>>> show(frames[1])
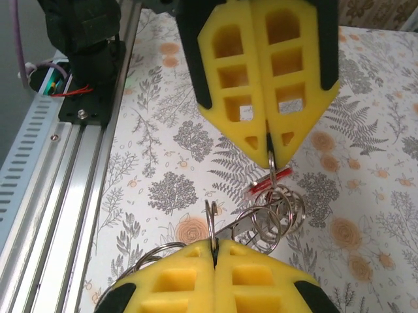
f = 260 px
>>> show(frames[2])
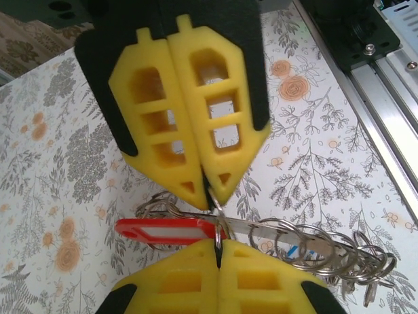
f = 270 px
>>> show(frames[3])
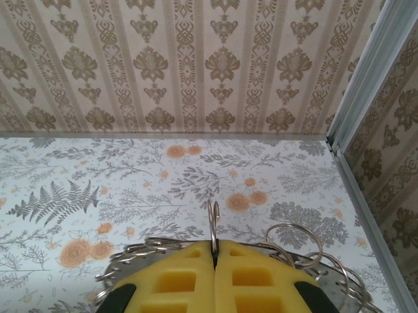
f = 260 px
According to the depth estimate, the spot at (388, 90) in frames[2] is 30.8 cm from the camera.
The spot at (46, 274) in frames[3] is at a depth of 37.9 cm.
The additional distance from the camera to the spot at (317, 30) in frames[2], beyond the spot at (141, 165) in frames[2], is 28.5 cm.
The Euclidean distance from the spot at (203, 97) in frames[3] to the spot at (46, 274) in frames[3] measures 42.4 cm.
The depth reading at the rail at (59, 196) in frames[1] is 31.3 cm.
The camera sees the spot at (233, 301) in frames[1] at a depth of 5.6 cm.
